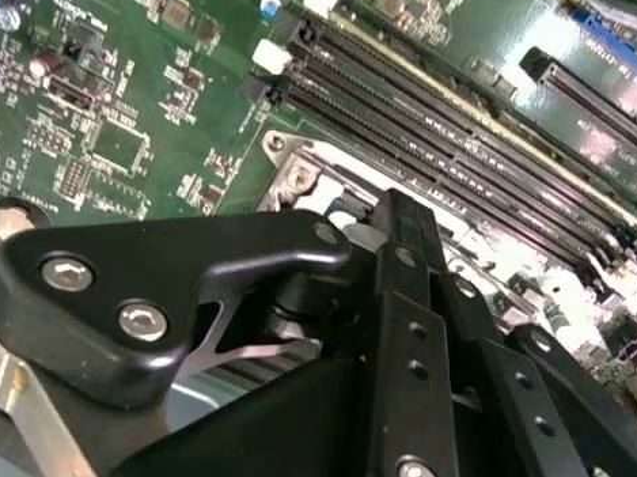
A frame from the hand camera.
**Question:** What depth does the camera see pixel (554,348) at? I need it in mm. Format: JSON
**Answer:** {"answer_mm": 112}

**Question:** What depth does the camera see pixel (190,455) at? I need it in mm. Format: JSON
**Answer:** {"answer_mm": 61}

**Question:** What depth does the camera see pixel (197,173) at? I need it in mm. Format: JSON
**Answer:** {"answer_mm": 194}

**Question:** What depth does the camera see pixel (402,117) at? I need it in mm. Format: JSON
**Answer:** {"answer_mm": 175}

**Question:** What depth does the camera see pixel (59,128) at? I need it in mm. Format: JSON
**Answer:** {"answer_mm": 189}

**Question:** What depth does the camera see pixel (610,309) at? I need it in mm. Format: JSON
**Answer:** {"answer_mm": 215}

